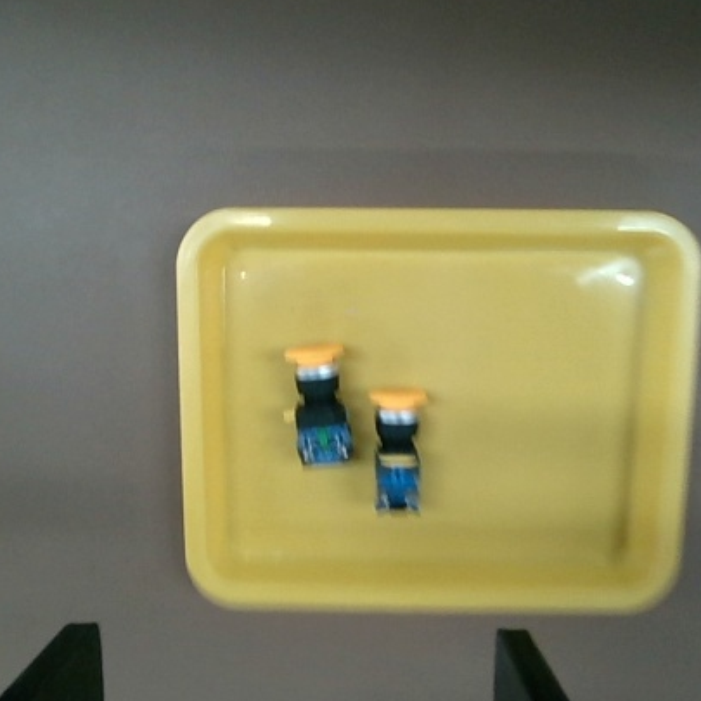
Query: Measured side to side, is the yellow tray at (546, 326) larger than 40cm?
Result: nope
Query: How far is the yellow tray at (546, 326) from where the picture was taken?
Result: The camera is separated from the yellow tray at (546, 326) by 454mm.
